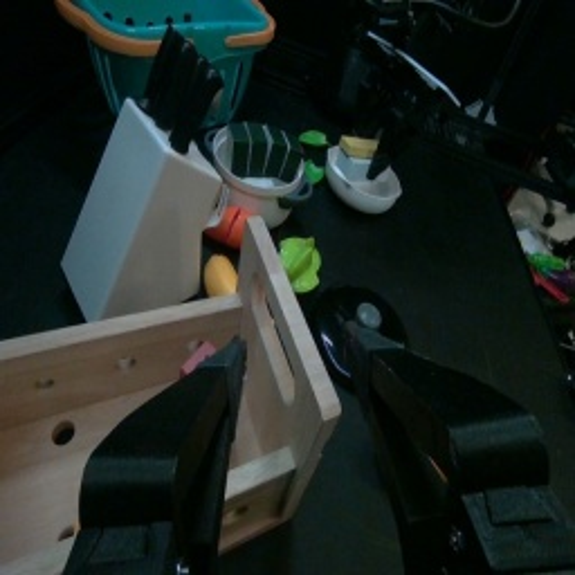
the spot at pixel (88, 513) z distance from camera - 6.3 centimetres
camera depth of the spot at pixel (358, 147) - 53.7 centimetres
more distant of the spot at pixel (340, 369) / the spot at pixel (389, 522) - The spot at pixel (340, 369)
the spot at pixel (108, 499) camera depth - 6.3 centimetres
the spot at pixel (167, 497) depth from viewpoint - 6.2 centimetres
